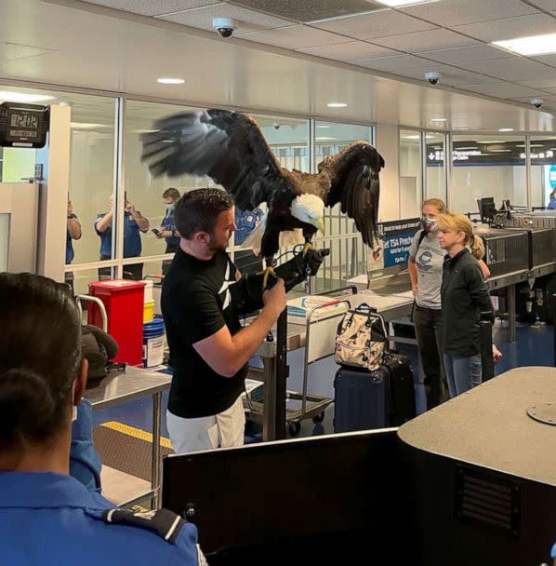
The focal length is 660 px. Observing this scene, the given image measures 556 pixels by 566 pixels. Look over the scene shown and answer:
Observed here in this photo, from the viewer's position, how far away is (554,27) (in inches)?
148

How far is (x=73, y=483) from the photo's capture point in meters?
0.63

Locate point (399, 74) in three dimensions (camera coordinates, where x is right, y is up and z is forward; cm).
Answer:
(95, 163, 517)

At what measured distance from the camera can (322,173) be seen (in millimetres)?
2520

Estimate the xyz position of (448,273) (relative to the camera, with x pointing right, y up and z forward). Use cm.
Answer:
(99, 6, 386)

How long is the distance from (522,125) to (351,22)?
6.81 meters

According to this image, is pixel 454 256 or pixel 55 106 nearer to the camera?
pixel 55 106

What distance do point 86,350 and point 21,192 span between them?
27.7 inches

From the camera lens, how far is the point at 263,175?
2430 millimetres

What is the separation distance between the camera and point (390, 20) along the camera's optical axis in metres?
3.55

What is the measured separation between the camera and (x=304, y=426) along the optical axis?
14.5 ft

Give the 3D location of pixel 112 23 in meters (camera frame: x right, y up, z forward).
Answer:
(-0.84, 1.31, 3.36)

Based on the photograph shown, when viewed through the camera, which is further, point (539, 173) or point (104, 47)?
point (539, 173)

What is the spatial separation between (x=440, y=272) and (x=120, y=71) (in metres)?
2.69

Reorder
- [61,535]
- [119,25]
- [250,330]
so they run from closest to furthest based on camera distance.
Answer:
[61,535]
[250,330]
[119,25]

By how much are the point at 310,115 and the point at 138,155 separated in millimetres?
2519

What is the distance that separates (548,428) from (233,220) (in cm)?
144

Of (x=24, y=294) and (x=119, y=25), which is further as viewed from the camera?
(x=119, y=25)

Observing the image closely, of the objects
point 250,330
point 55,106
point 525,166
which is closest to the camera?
point 250,330

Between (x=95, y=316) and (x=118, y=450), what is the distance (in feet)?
2.66

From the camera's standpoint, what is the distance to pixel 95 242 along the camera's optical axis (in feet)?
20.2

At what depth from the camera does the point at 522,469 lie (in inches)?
32.1

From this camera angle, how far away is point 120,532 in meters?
0.57
